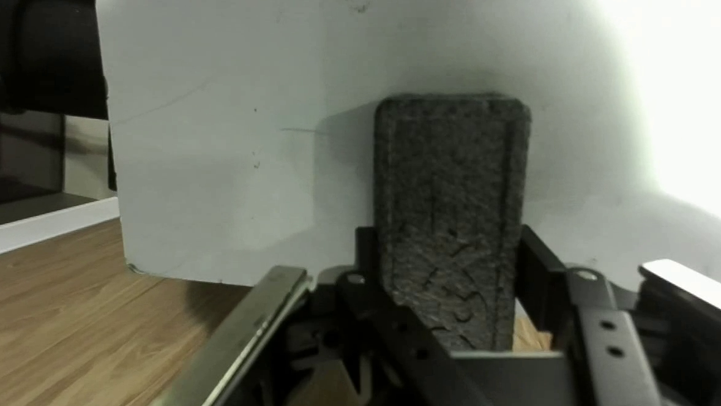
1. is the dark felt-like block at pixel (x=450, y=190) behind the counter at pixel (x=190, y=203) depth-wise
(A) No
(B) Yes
(A) No
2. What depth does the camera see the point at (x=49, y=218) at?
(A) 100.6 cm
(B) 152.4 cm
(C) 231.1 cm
(A) 100.6 cm
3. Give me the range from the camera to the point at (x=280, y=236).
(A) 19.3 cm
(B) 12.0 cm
(A) 19.3 cm
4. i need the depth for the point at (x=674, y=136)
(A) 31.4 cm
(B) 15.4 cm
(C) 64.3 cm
(B) 15.4 cm
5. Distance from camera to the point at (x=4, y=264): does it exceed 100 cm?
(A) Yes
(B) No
(B) No
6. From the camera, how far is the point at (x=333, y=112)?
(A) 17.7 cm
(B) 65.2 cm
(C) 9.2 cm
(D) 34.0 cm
(A) 17.7 cm
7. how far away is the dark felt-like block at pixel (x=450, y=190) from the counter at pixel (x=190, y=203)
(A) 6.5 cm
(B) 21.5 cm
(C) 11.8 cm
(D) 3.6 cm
(C) 11.8 cm
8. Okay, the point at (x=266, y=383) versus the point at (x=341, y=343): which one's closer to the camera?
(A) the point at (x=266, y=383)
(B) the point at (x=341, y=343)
(A) the point at (x=266, y=383)
